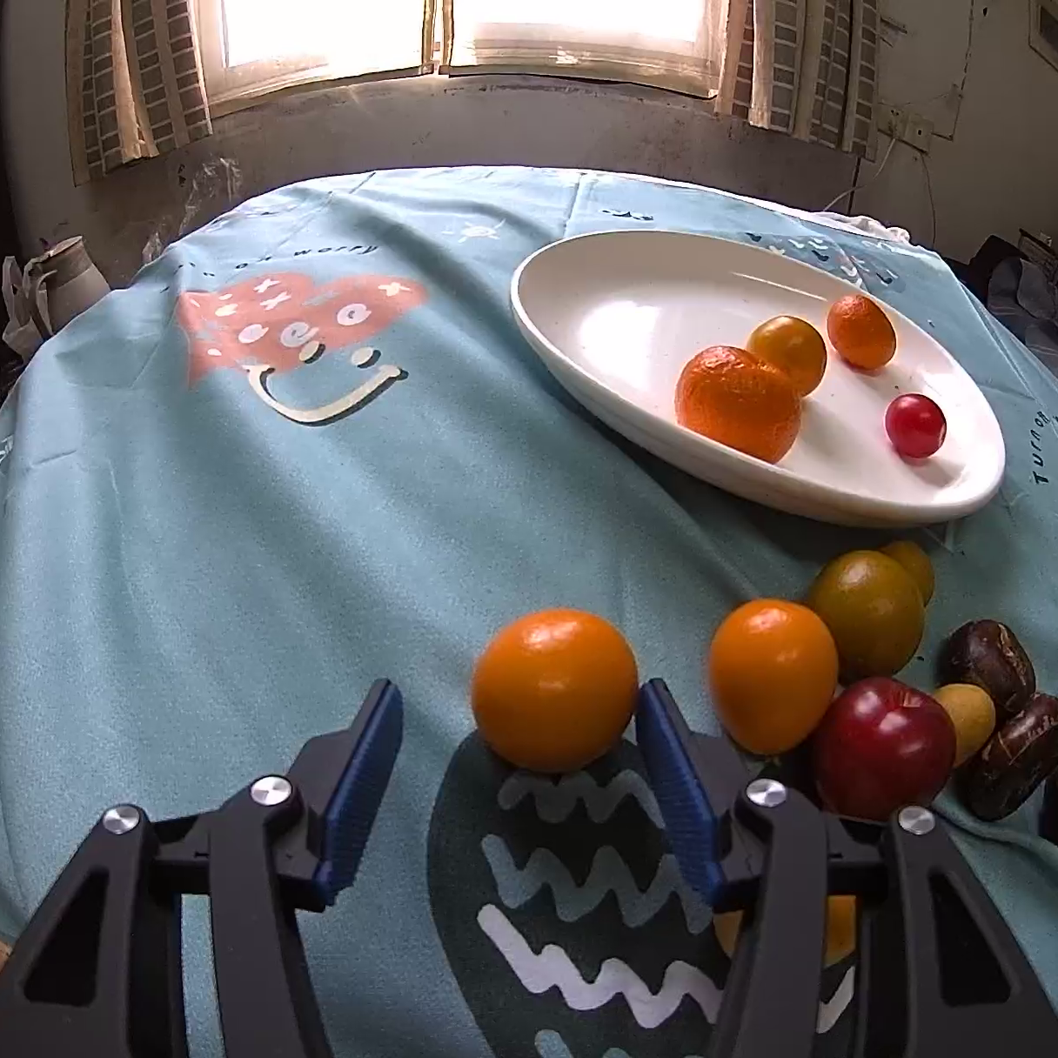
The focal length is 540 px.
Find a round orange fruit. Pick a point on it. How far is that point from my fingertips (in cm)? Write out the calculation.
Where the fingertips would meet: at (515, 691), depth ~ 13.1 cm
Round orange fruit: at (554, 688), depth ~ 10.8 cm
Ahead = object depth - fingertip depth = 10.8 - 13.1 = -2.3 cm
Right of the fingertips ~ 0.8 cm
Down from the fingertips ~ -0.7 cm
Total distance = sqrt(ahead**2 + right**2 + down**2) = sqrt((-2.3)**2 + 0.8**2 + (-0.7)**2) = 2.5 cm
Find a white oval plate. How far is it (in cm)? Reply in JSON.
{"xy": [604, 297], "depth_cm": 26.6}
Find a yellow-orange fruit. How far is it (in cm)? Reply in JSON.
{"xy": [786, 351], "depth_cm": 19.4}
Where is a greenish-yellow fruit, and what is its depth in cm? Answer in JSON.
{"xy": [869, 614], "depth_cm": 12.1}
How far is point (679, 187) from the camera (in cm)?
49.8
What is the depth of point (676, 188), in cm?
49.2
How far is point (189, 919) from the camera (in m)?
0.084
